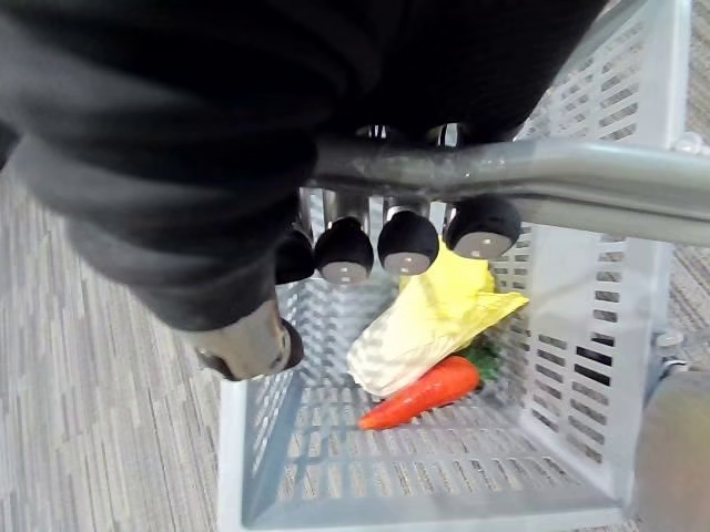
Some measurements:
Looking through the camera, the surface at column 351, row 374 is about 33.3 centimetres away.
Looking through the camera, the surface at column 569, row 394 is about 25.1 centimetres away.
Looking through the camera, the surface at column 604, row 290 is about 22.4 centimetres away.
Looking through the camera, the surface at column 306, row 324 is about 35.3 centimetres away.
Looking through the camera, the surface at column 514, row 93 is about 6.6 centimetres away.
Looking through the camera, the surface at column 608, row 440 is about 21.8 centimetres away.
